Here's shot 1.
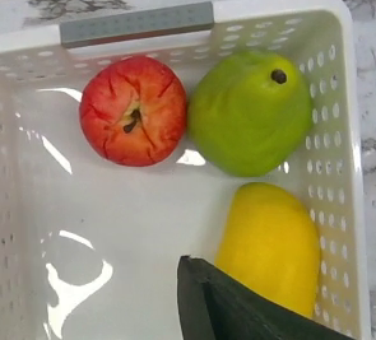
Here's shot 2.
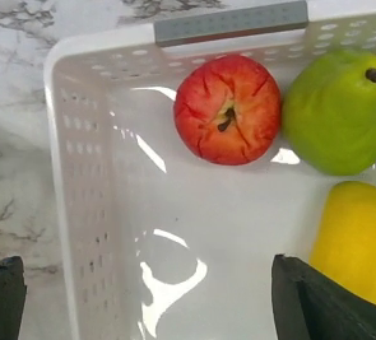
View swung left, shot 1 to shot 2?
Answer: yes
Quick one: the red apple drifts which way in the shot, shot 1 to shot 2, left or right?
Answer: right
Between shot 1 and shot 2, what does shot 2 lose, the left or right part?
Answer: right
